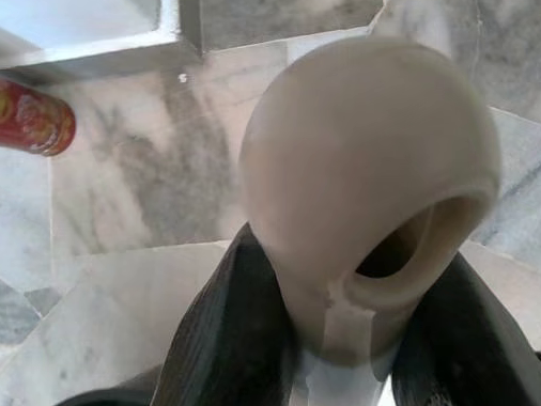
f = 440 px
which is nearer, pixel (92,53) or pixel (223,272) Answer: pixel (223,272)
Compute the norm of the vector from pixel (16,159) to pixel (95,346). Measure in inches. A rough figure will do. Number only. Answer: 14
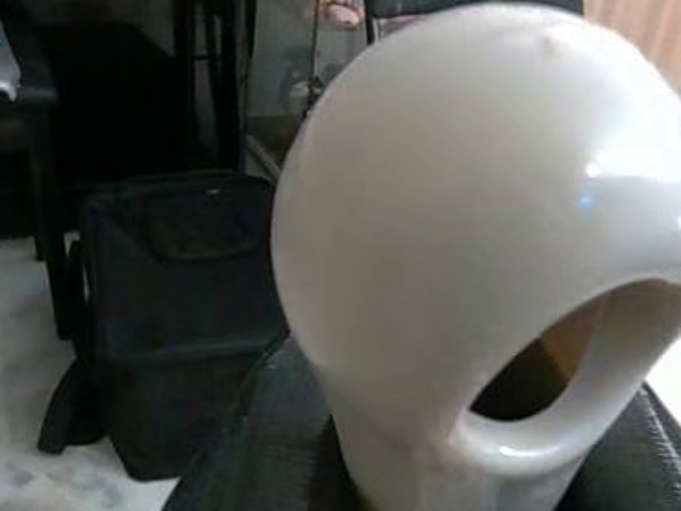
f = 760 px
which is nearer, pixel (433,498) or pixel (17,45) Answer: pixel (433,498)
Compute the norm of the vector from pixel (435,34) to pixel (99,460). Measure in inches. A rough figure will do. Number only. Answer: 43
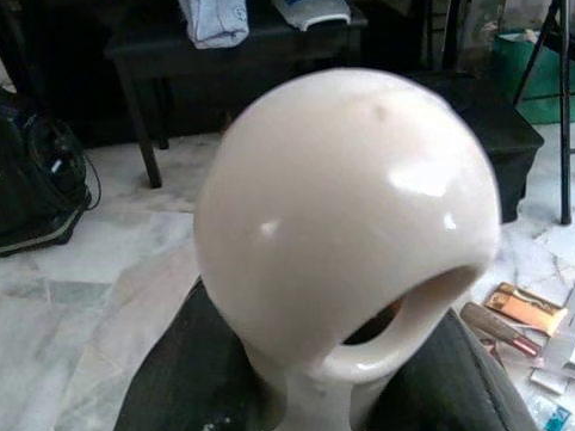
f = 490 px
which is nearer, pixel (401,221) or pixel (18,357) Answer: pixel (401,221)
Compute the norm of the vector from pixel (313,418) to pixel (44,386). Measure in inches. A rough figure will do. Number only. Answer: 42
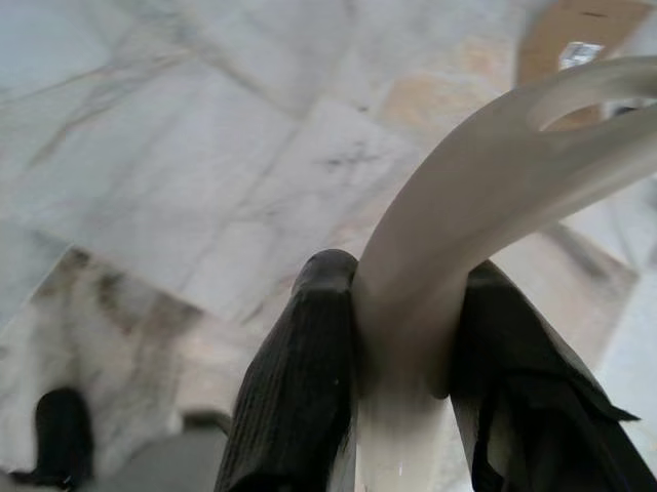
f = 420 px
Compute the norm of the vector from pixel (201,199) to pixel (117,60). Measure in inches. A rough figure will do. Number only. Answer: 12
